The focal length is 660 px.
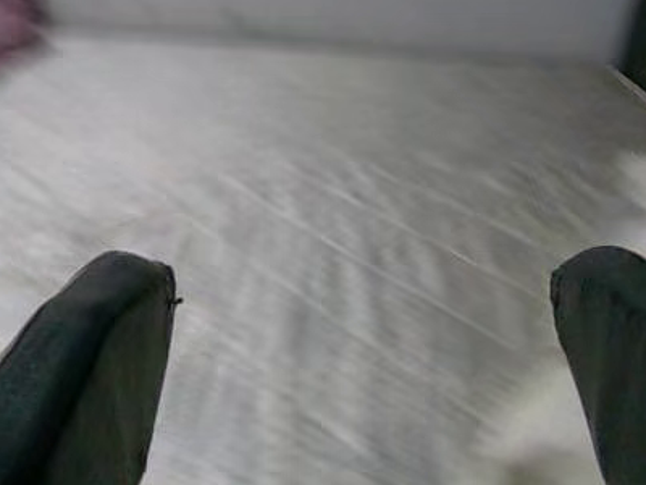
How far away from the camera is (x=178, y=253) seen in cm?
69.1

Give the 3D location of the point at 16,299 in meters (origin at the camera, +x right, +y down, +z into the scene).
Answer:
(-0.285, 0.054, 0.612)

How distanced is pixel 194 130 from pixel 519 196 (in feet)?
1.550

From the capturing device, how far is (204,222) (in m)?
0.747

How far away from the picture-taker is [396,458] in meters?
0.470

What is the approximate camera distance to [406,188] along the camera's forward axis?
2.762 ft

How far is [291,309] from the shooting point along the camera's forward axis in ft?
2.007

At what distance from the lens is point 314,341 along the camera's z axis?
0.574 meters

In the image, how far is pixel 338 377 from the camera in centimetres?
53.8

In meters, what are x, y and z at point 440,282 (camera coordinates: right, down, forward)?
(0.118, 0.040, 0.667)

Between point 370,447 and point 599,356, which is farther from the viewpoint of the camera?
point 370,447

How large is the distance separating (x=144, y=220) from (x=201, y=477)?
372mm

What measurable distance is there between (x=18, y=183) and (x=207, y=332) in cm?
39.2

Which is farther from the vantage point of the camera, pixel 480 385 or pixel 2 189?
pixel 2 189

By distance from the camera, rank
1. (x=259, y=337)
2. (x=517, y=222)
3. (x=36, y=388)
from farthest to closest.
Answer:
(x=517, y=222), (x=259, y=337), (x=36, y=388)

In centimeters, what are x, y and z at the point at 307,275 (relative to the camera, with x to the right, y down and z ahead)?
(-1.6, 3.4, 66.2)

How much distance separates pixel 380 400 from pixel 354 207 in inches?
12.62

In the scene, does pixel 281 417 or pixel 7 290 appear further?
pixel 7 290

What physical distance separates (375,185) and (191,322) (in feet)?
1.145

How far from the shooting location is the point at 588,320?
0.095 meters

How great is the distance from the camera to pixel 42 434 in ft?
0.197

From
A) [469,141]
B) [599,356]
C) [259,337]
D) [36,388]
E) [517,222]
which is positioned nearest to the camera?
[36,388]

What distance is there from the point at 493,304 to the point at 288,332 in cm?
20.4
